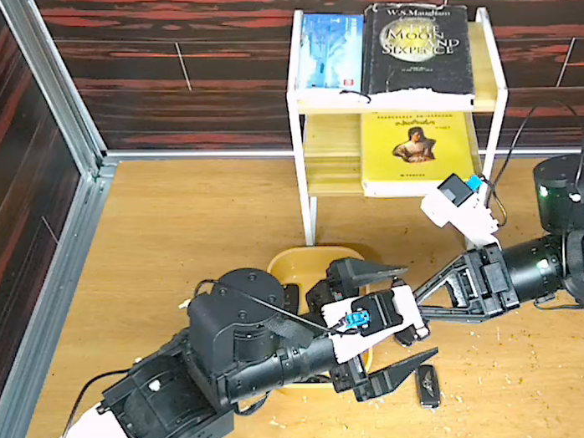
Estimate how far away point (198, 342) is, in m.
0.48
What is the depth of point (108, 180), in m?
1.22
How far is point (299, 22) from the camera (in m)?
0.92
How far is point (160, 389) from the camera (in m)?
0.49
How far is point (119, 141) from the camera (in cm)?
126.3
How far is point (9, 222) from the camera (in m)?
0.99
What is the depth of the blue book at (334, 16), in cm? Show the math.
Edges: (304, 15), (365, 16)
Physical size ≈ 9.3 cm
Size in pixels = √((365 - 304)² + (16 - 15)²) = 61 px
Focal length ≈ 610 px
Distance = focal length · physical size / size in pixels = 610 · 9.3 / 61 = 93.0 cm
